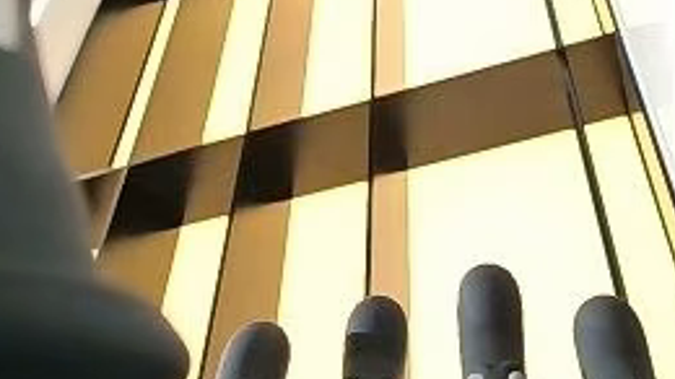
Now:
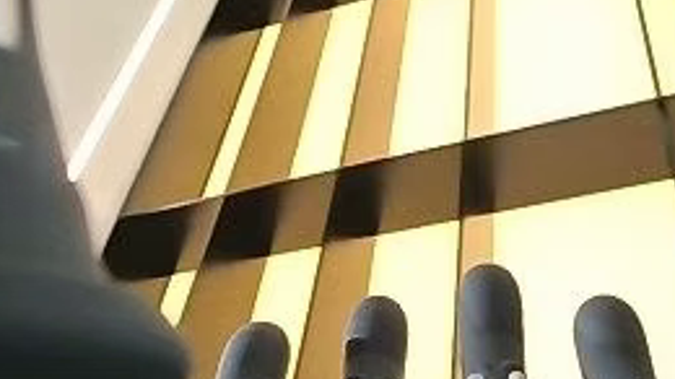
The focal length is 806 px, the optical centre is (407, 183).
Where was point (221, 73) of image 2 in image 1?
[124, 45]
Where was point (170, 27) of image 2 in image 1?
out of view
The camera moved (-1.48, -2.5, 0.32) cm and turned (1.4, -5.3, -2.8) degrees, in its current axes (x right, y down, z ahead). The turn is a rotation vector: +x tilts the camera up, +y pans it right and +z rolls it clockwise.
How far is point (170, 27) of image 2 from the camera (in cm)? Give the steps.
Same point in image 1: out of view, so can't triangulate
Depth by eye ≈ 137.3 cm
